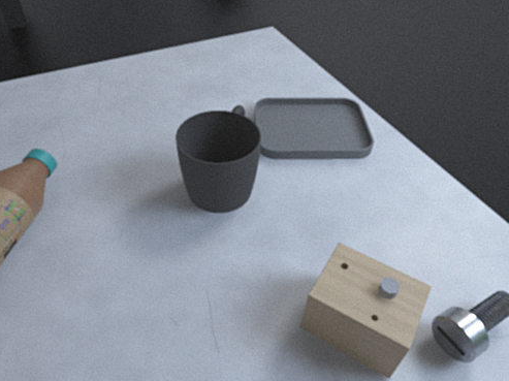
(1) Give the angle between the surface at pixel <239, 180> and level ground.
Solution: 87 deg
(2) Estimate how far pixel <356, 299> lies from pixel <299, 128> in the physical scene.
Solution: 26.9 centimeters
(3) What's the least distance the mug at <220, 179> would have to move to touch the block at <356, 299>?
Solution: 10.8 centimeters
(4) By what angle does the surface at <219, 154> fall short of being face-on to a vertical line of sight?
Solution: 82 deg
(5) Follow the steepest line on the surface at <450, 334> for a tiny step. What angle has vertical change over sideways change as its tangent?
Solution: 84 deg
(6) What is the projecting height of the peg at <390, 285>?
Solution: 0.8 centimeters
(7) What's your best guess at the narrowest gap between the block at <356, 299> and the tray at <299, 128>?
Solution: 15.8 centimeters
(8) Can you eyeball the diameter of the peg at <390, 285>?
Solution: 1.3 centimeters
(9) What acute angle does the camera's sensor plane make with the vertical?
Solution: 46 deg
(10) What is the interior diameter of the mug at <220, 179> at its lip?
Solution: 7.9 centimeters
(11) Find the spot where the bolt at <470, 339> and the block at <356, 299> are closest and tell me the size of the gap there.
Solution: 1.2 centimeters
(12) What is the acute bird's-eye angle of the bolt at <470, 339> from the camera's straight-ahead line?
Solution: 56 deg
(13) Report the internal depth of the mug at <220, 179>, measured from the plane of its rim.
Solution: 6.8 centimeters
